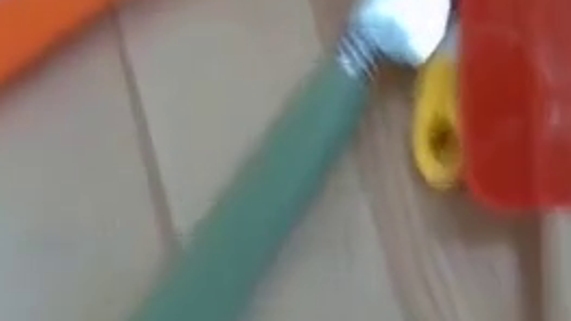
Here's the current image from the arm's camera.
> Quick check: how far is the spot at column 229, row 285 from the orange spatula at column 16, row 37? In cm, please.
7.3 cm.
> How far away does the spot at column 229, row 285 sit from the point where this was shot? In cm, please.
16.1 cm.
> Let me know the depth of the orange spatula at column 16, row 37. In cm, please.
17.6 cm.
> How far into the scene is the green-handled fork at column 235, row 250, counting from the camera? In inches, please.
6.4 in.
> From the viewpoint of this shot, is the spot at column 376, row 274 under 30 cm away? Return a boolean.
True
